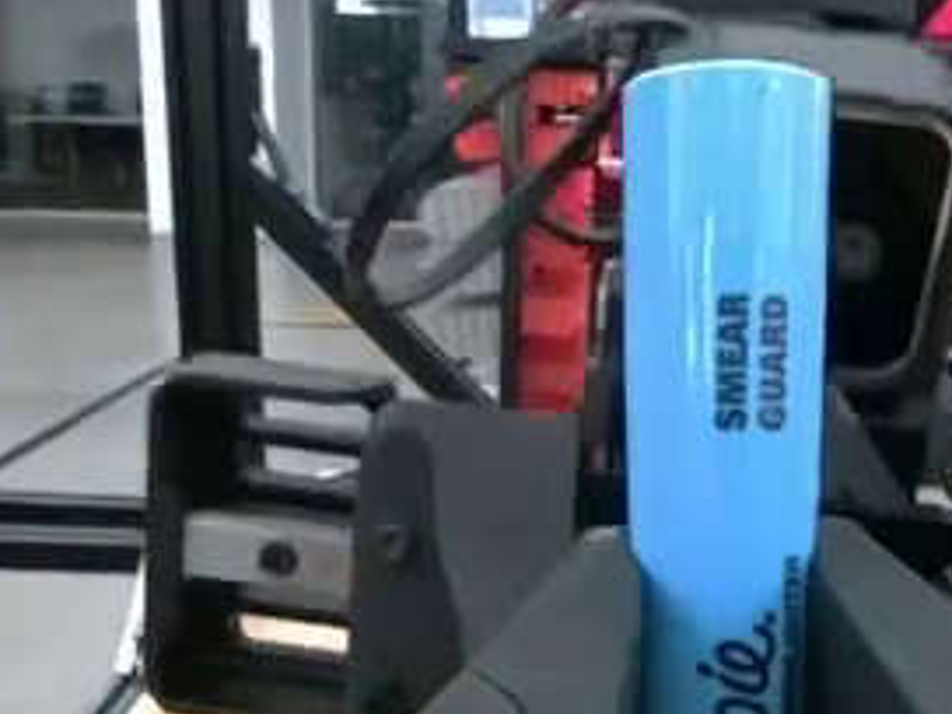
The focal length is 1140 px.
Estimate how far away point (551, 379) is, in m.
2.568
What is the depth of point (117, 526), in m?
0.655
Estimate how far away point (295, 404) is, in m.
0.185
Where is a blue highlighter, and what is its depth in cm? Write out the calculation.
Location: (715, 582)
Edge pixels: (628, 530), (813, 530)
Span in pixels = 813 - 628 = 185 px
Actual span ≈ 1.5 cm
Distance from the camera = focal length × actual span / span in pixels = 1140 × 1.5 / 185 = 9.2 cm
